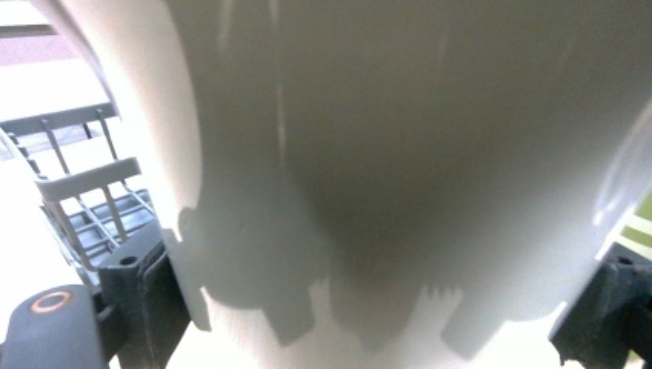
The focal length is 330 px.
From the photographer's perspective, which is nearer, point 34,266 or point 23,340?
point 23,340

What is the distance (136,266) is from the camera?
6.4 centimetres

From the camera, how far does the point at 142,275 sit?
2.55 inches

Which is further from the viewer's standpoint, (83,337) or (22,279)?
(22,279)

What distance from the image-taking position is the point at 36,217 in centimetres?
29.0

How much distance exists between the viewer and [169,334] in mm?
73

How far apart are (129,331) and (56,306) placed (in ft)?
0.045

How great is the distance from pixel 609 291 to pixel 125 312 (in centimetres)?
9.4

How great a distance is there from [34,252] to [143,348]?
10.08 inches

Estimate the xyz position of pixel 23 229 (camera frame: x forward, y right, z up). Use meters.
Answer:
(0.275, -0.251, -0.037)

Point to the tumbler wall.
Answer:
(399, 154)

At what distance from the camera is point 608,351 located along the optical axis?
0.220 ft

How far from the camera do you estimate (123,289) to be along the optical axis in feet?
0.211

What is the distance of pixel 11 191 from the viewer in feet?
1.093

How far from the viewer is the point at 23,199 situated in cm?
31.9

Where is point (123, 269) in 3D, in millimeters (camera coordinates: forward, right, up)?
(63, -39, -16)

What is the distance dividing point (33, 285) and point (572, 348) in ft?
0.954

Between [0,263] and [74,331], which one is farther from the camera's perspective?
[0,263]
